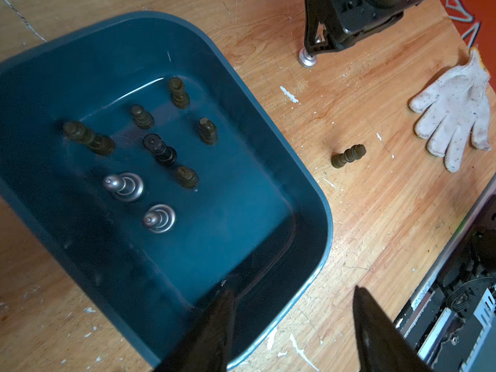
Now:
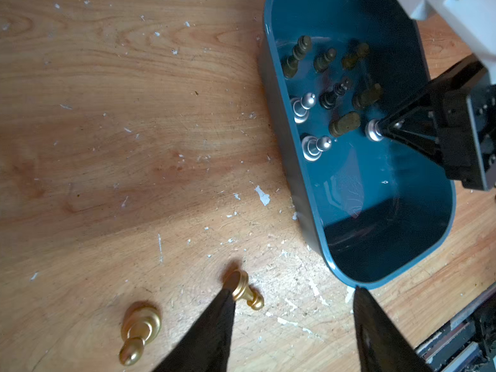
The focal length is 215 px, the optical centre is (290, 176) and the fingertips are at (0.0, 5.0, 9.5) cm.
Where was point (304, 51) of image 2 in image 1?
[78, 136]
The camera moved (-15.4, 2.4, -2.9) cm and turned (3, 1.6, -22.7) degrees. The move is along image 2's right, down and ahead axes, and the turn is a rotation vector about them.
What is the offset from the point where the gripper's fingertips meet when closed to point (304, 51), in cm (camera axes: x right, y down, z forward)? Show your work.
Match in image 1: (78, 136)
Lens distortion: small
Without the rotation = (78, 136) rotated by (-3, -1.6, 22.7) degrees = (100, 66)
Shift in x = 100 - 304 = -204 px
Pixels from centre = 100 - 290 = -190 px
Depth = (focal length * move right - pixels from centre * move ahead) / shift = (215 * (-15.4) - (-190) * (-2.9)) / (-204) = (-3311 - 551) / (-204) = -3862 / (-204) = 18.9 cm
Right of the camera ≈ 1.3 cm
Down from the camera ≈ -10.4 cm
Offset = (right, down, depth) - fingertips = (1.3, -10.4, 18.9) - (0.0, 5.0, 9.5) = (1.3, -15.4, 9.4) cm
Between the fingers? no
